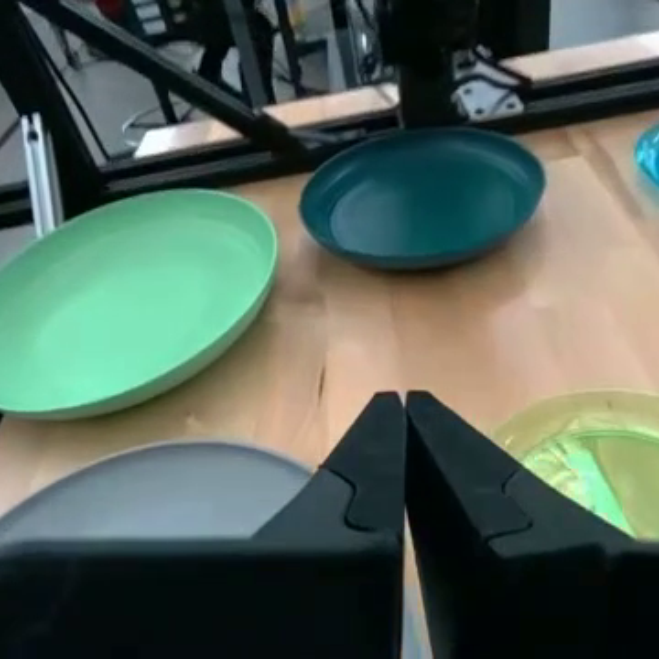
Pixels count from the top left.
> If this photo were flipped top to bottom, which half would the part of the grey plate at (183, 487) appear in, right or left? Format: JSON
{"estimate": "left"}
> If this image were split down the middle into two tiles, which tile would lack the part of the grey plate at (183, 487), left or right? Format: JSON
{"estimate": "right"}
